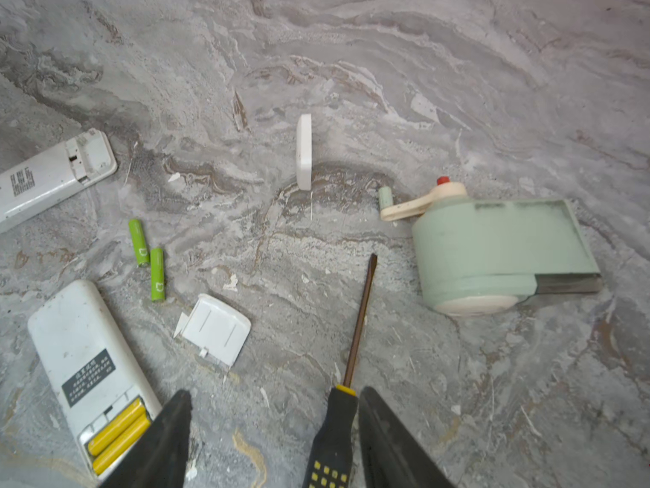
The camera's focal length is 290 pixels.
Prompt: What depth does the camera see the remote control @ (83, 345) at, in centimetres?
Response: 18.5

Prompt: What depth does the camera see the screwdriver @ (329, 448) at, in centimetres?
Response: 17.8

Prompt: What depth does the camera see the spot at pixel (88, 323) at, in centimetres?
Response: 19.0

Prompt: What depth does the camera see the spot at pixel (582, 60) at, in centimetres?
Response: 33.6

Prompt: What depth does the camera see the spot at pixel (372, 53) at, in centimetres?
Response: 32.7

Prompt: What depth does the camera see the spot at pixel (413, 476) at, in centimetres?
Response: 6.5

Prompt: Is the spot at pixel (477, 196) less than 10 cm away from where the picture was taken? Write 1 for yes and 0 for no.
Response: 0

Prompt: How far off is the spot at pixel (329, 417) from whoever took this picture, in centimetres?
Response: 18.9

